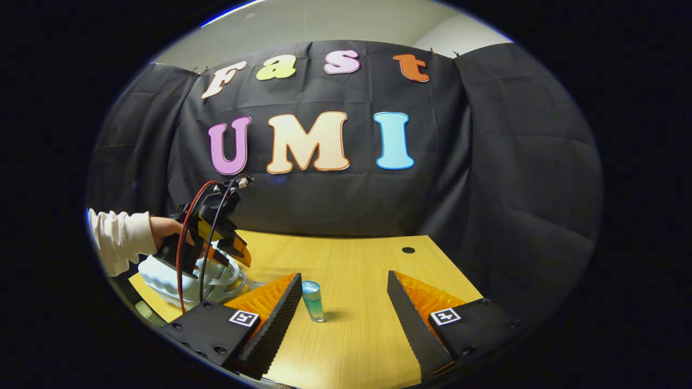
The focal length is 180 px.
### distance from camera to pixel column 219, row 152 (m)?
Approx. 0.687 meters.

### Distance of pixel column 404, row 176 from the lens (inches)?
Approx. 29.3 inches.

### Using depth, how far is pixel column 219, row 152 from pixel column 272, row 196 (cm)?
Approx. 41.3 centimeters.

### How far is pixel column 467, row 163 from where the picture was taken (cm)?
Approx. 72.7 centimeters.

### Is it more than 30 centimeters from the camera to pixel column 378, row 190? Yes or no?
Yes.

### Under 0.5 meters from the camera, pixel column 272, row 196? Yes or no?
No.

